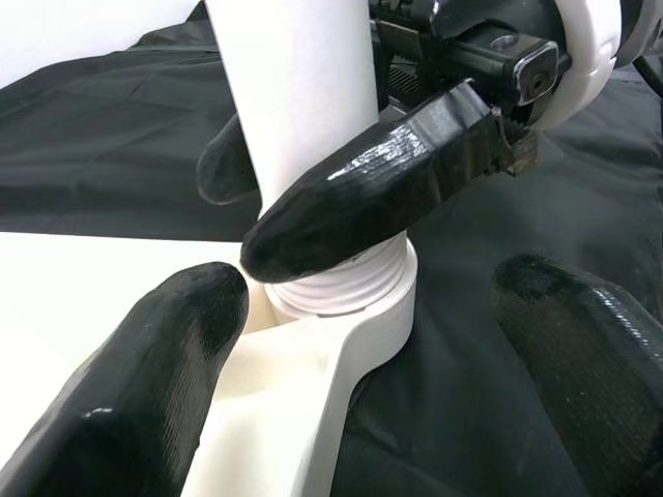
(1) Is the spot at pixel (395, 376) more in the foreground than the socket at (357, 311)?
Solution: No
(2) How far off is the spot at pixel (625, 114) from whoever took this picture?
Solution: 30.8 centimeters
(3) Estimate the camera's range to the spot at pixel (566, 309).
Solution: 7.5 centimeters
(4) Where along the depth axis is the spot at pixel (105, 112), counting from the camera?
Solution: 42.4 centimeters
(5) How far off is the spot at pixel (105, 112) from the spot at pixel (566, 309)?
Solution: 46.3 centimeters
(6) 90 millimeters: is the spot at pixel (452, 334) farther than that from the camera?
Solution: Yes
